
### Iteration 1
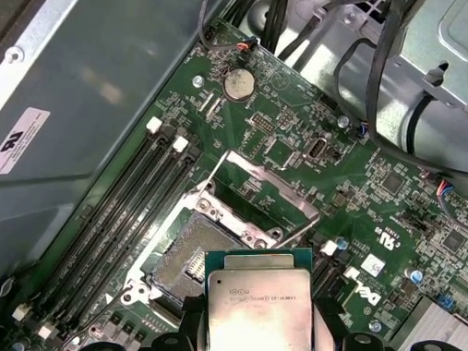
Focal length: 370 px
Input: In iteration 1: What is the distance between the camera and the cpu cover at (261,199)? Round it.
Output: 25 cm

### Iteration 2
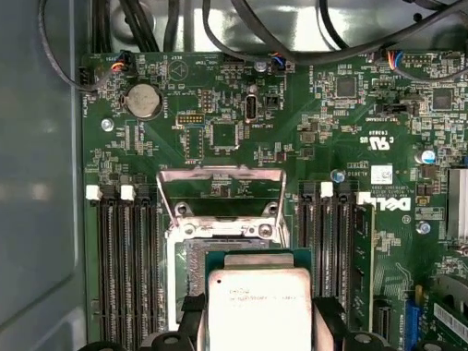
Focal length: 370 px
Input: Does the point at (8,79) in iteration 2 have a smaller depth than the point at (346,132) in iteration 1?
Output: yes
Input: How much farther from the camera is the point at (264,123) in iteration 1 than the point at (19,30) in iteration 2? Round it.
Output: 8 cm

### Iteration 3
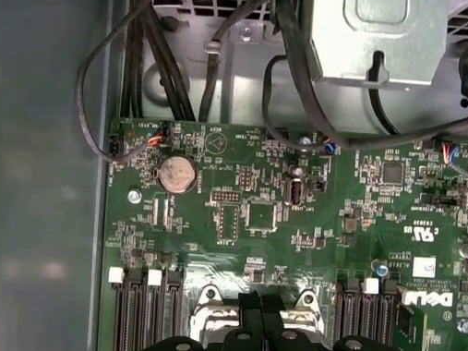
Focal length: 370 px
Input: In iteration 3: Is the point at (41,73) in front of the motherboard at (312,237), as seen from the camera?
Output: yes
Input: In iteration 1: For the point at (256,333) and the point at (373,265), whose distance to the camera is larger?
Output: the point at (373,265)
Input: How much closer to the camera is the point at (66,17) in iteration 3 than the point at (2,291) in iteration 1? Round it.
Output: 7 cm
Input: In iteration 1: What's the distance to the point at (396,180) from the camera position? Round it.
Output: 25 cm
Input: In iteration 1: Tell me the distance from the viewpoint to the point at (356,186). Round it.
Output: 25 cm
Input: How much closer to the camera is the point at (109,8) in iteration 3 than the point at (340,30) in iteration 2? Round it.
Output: 3 cm
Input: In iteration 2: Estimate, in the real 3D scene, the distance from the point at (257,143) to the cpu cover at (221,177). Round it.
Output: 3 cm
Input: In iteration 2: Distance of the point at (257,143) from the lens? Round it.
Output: 22 cm
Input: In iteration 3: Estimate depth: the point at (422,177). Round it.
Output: 21 cm
